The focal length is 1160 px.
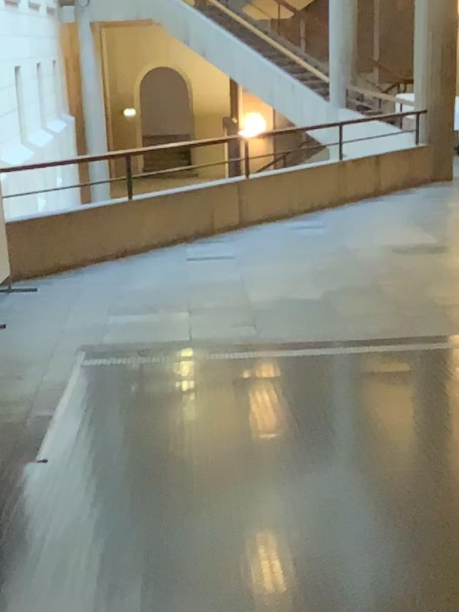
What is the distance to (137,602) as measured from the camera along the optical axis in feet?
11.4

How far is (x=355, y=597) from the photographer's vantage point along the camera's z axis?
3.45 meters

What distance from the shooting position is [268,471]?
4.61 metres

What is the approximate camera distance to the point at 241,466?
4677 millimetres

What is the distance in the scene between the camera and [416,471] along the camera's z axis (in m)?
4.52
